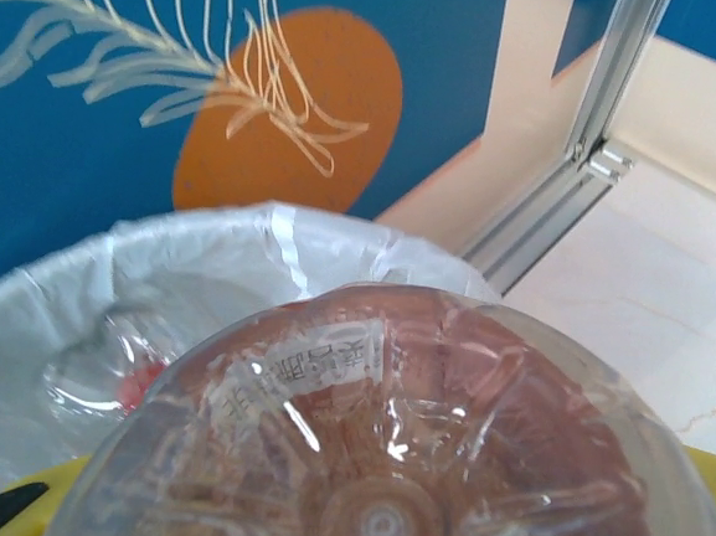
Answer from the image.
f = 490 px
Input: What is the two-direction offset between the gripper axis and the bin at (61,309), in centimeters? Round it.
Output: Left: 13 centimeters, down: 4 centimeters
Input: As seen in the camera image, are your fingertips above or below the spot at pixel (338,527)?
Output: Above
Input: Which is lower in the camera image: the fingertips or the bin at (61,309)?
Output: The fingertips
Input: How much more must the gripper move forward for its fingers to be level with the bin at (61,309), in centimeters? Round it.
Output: 10 centimeters
